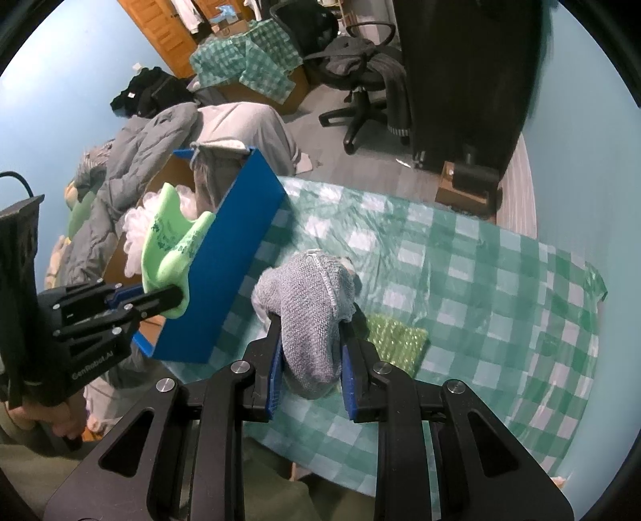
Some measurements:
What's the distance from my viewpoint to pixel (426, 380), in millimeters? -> 242 millimeters
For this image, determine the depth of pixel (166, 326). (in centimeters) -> 24.7 centimeters
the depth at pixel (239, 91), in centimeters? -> 150.7 centimeters
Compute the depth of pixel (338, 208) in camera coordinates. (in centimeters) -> 36.3 centimeters
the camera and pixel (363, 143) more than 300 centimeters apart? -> No
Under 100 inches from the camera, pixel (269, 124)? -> Yes
